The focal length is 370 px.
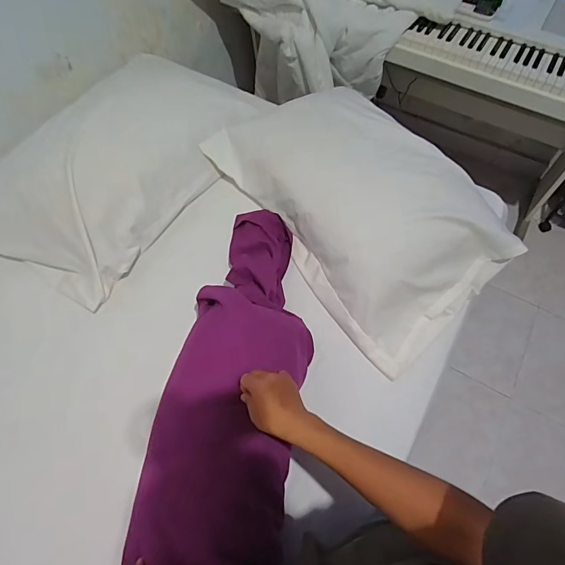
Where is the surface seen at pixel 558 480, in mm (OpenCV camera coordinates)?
(844, 601, 1083)

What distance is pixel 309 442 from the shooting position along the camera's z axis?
0.44 m

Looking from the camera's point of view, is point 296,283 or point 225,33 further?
point 225,33

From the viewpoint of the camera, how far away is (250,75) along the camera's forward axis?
5.189 ft

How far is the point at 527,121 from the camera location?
1.27 metres

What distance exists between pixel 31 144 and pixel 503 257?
3.230ft

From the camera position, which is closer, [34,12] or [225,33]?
[34,12]

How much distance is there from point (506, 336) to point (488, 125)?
86.7 cm

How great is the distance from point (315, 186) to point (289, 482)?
21.57 inches

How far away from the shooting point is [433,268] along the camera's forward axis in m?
0.72

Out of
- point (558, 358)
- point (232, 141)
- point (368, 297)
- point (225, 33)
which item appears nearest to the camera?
point (368, 297)

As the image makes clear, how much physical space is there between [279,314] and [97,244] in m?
0.41

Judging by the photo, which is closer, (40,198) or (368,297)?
(368,297)

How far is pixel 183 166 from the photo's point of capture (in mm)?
853

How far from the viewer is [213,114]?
90.5cm

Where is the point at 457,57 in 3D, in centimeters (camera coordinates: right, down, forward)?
(49.7, -64.1, 97.0)

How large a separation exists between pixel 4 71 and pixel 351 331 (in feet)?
4.21

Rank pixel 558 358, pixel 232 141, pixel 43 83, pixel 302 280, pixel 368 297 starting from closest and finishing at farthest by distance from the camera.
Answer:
pixel 368 297
pixel 302 280
pixel 232 141
pixel 43 83
pixel 558 358

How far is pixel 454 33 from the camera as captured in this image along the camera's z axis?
1006 mm

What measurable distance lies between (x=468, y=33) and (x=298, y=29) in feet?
1.66

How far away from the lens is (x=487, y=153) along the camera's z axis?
159.9 centimetres

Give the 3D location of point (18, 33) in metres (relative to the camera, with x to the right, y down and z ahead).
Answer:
(-0.777, -0.748, 1.155)

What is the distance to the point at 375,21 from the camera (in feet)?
3.40
